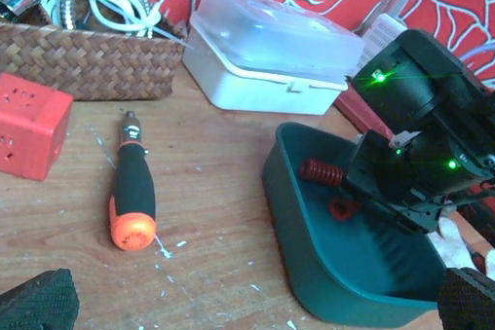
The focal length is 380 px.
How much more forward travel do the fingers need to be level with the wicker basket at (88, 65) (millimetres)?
Roughly 317 mm ahead of the tips.
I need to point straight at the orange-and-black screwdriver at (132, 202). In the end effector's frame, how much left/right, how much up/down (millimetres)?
Shift 100 mm left and 95 mm down.
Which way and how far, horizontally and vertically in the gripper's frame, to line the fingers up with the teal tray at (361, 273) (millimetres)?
Shift 114 mm right and 226 mm down.
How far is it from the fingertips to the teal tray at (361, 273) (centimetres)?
Roughly 35.4 cm.
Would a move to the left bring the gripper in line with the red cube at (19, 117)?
Yep
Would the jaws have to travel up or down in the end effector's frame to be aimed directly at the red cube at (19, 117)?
You'd move down.
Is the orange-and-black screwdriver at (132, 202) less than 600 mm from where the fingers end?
Yep
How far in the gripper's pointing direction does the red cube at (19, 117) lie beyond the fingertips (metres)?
Roughly 0.195 m.
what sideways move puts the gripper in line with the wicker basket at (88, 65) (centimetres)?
17.5 cm left.
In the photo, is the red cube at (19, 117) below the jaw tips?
Nope.
